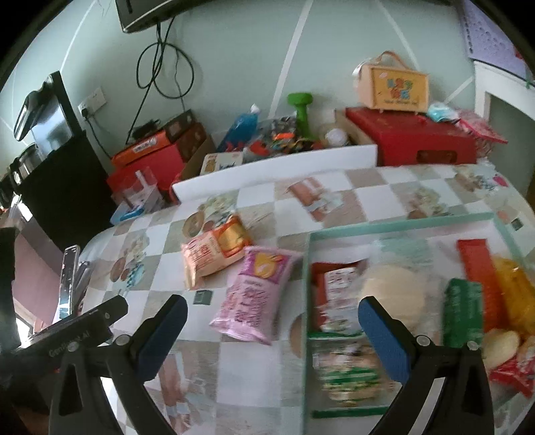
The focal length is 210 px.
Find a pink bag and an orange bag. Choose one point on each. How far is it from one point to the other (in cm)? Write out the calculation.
Pink bag: pixel (255, 294), depth ≈ 18.0 cm
Orange bag: pixel (215, 252), depth ≈ 23.1 cm
Gap in the image plane ≈ 6.0 cm
Depth gap = 23.1 − 18.0 = 5.1 cm
Distance = √(gap in the image plane² + depth gap²) = √(6.0² + 5.1²) = 7.9 cm
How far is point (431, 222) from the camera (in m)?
0.191
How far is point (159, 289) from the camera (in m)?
0.247
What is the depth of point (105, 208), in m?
0.493
